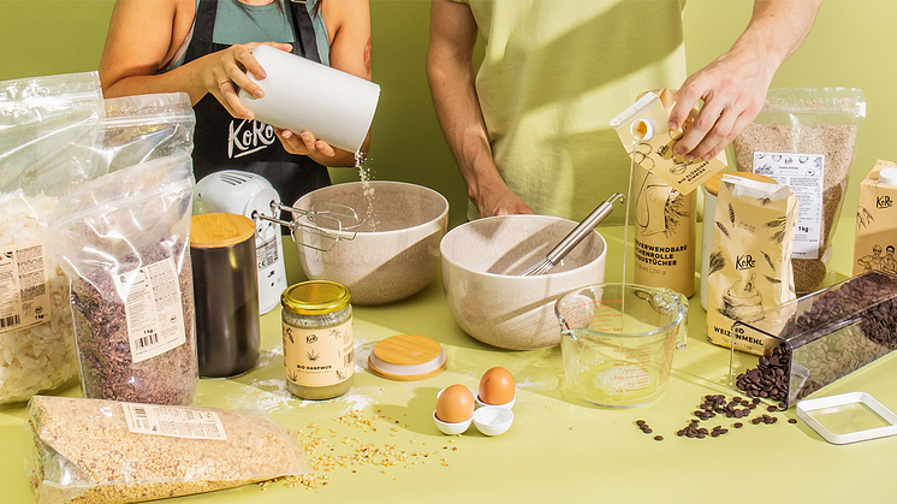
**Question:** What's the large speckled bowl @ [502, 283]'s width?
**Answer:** 0.2m

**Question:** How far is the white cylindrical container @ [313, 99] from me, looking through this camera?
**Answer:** 1.4m

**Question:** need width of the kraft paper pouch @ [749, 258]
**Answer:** 0.1m

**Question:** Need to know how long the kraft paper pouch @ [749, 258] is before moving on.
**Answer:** 0.2m

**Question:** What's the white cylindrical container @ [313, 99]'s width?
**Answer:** 0.1m

